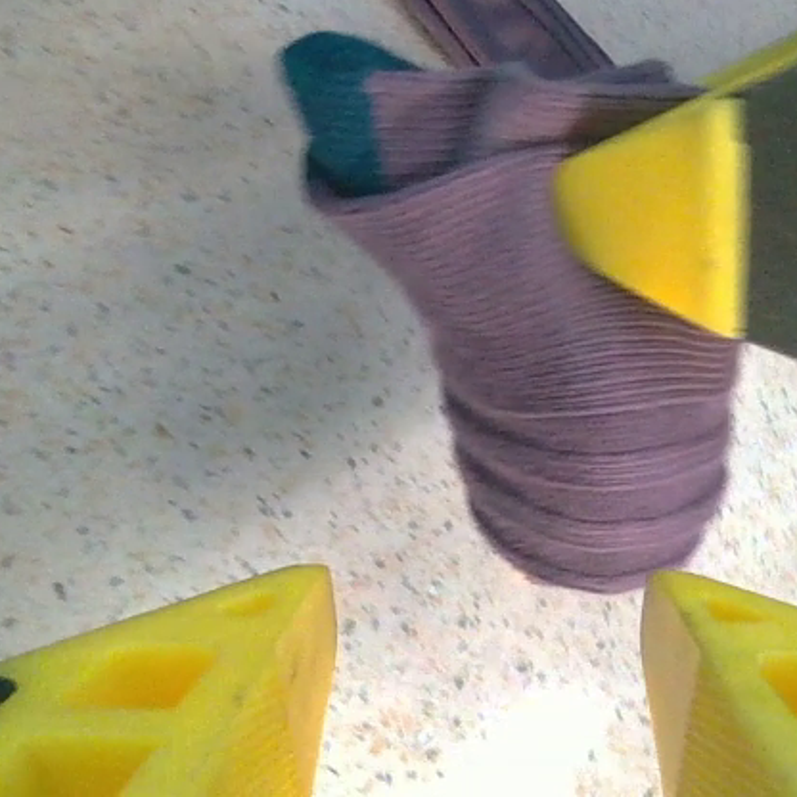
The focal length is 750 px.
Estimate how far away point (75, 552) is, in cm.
19.1
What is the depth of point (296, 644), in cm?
7.6
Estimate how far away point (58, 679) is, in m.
0.064
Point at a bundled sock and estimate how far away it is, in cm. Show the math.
Location: (585, 399)
Opposite edges: (486, 70), (578, 587)
Size in pixels = √((578 - 486)² + (587 - 70)²) = 525 px
Real size ≈ 9.5 cm
Distance = focal length · real size / size in pixels = 750 · 9.5 / 525 = 13.6 cm
